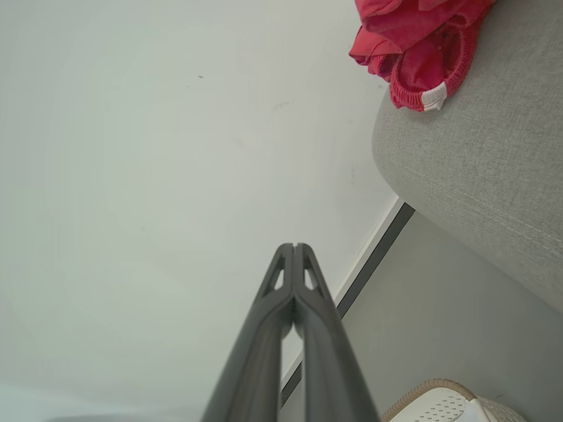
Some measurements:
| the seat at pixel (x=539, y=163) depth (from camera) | 163 mm |
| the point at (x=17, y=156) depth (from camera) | 600 mm |
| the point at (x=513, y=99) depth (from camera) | 186 mm |
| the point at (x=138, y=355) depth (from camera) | 817 mm |
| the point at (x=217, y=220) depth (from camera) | 693 mm |
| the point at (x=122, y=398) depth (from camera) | 873 mm |
